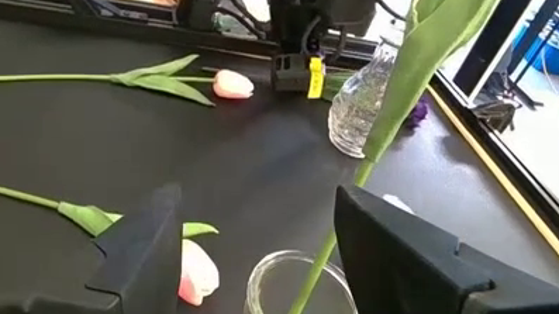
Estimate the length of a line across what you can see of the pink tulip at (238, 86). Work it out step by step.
Physical size ≈ 4.6 cm
Edges: (215, 81), (253, 90)
Size in pixels = √((253 - 215)² + (90 - 81)²) = 39 px
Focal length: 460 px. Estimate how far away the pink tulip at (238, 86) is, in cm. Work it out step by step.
Distance = focal length × physical size / size in pixels = 460 × 4.6 / 39 = 54.3 cm
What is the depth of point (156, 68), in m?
0.525
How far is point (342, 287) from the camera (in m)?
0.176
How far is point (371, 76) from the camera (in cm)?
45.7
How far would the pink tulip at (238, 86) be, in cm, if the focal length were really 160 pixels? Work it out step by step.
Distance = focal length × physical size / size in pixels = 160 × 4.6 / 39 = 18.9 cm
